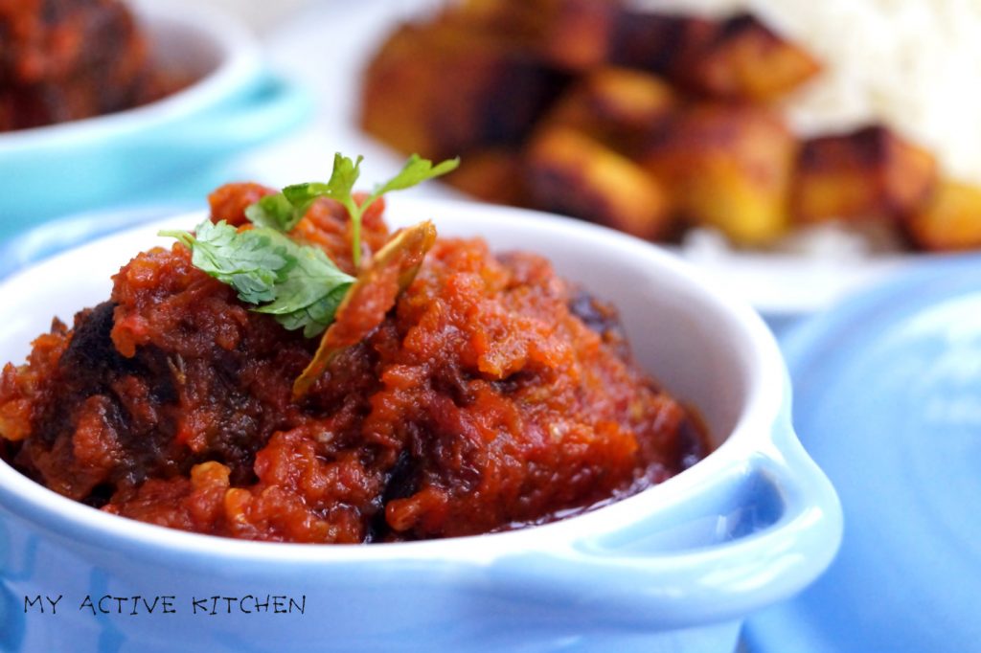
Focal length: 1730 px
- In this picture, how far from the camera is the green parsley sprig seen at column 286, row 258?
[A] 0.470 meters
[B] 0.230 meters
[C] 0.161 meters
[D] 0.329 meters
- B
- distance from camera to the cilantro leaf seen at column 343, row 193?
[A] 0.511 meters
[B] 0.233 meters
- B
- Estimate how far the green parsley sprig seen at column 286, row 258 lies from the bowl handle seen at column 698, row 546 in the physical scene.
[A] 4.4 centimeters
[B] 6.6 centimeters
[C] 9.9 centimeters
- B
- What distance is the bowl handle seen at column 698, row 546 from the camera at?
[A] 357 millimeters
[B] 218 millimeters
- B
